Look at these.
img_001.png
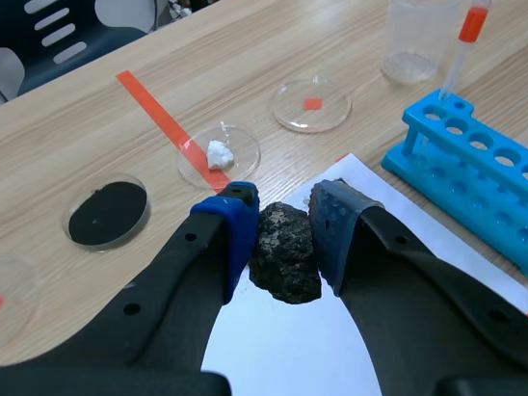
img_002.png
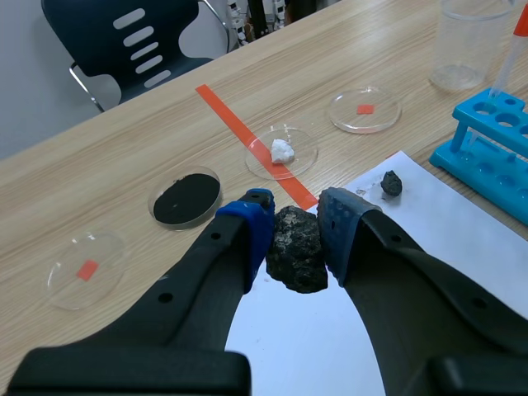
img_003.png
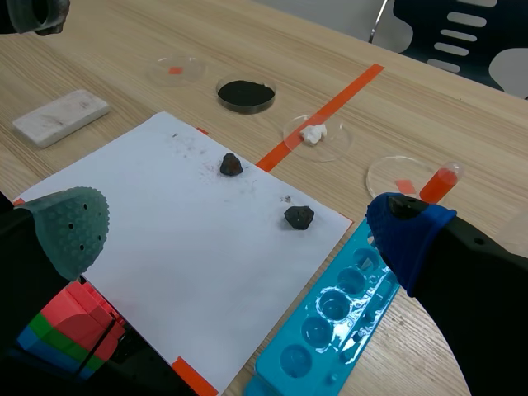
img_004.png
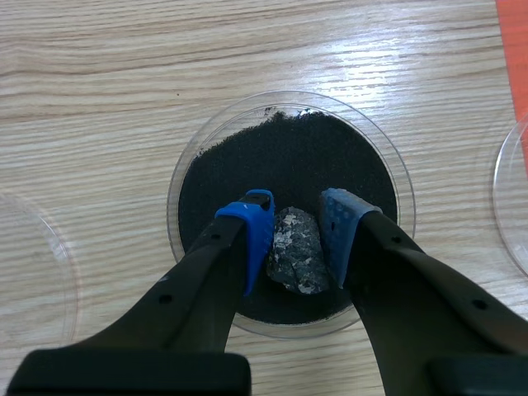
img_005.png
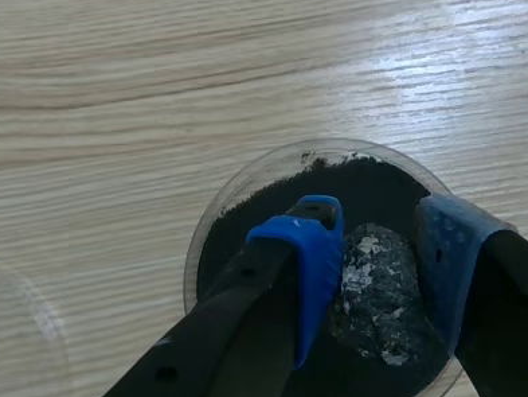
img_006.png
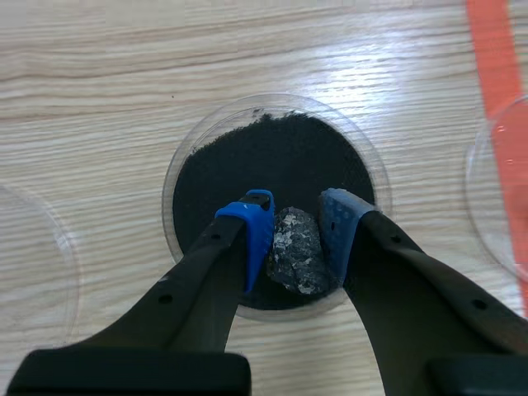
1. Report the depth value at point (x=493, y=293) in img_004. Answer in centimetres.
Looks like 13.3 cm.
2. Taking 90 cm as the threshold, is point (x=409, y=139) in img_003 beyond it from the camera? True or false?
false
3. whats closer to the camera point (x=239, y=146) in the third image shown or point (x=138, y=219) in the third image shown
The closer one is point (x=138, y=219) in the third image shown.
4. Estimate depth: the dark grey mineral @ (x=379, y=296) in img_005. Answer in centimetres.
That's 13.6 cm.
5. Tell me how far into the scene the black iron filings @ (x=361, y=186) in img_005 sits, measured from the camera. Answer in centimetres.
17.1 cm from the camera.
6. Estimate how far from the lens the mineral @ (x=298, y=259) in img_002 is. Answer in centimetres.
It's 13.4 cm away.
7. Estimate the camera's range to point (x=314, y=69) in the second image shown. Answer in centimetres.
Depth: 51.2 cm.
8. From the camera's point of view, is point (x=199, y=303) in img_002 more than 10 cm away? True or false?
false
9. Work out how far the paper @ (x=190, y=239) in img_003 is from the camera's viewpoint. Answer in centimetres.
It's roughly 32.7 cm from the lens.
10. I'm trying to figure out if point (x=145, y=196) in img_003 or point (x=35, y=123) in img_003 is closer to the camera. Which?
I'd say point (x=145, y=196) in img_003.
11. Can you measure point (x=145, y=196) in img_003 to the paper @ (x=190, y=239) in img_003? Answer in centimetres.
Around 8.0 cm.
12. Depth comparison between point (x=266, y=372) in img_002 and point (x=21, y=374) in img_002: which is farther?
Point (x=266, y=372) in img_002 is further.
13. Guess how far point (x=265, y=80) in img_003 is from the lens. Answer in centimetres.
Around 50.8 cm.
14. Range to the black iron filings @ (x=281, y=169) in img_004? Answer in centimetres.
About 13.1 cm.
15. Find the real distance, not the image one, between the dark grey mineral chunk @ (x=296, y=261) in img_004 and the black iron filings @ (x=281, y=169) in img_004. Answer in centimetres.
My estimate is 4.1 cm.
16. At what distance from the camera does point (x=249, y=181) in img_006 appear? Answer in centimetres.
Somewhere near 14.0 cm.
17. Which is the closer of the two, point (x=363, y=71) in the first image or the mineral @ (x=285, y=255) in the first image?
The mineral @ (x=285, y=255) in the first image sits closer.
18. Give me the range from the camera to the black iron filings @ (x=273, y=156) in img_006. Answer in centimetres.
The camera is 14.2 cm from the black iron filings @ (x=273, y=156) in img_006.
